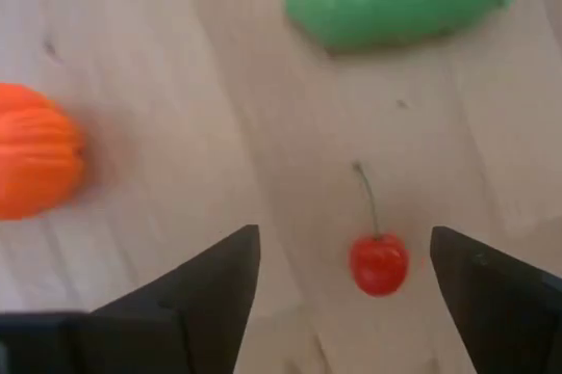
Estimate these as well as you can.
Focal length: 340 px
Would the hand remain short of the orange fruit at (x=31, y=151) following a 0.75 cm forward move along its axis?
yes
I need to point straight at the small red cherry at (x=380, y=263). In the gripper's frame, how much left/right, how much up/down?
right 0.6 in, down 0.9 in
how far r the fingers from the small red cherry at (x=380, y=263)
around 1.4 in
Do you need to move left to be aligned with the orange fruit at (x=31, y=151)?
yes
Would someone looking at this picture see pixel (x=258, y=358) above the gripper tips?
no
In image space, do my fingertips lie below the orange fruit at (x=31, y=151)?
yes
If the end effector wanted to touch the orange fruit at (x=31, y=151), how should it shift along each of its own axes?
left 4.4 in, up 1.0 in, forward 0.7 in
